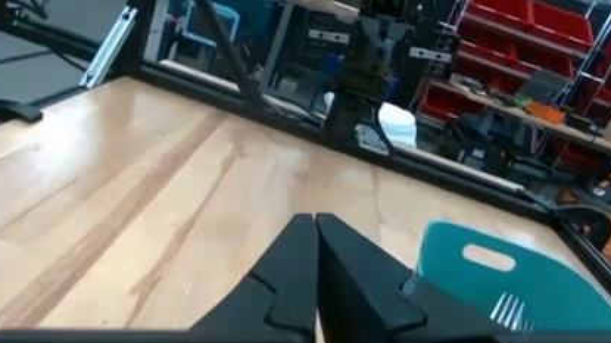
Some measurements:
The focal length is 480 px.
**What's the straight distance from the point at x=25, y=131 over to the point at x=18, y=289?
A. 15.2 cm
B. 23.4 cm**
B. 23.4 cm

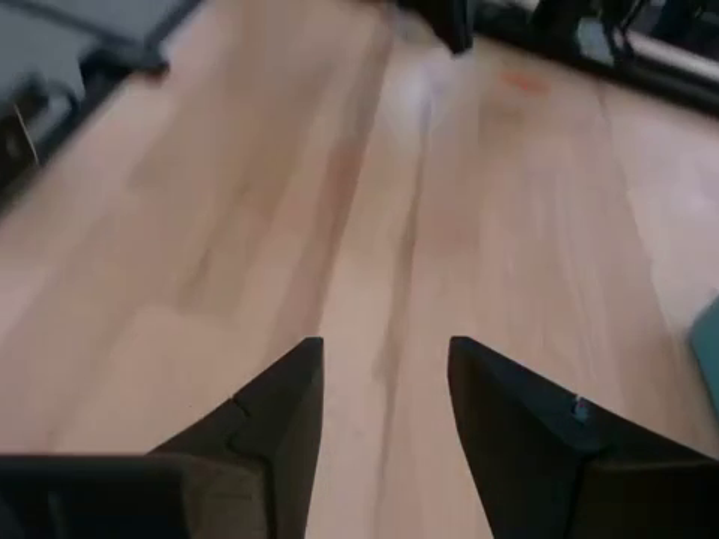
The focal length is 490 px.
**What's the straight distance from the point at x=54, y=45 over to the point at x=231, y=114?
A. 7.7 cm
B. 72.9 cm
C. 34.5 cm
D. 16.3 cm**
D. 16.3 cm

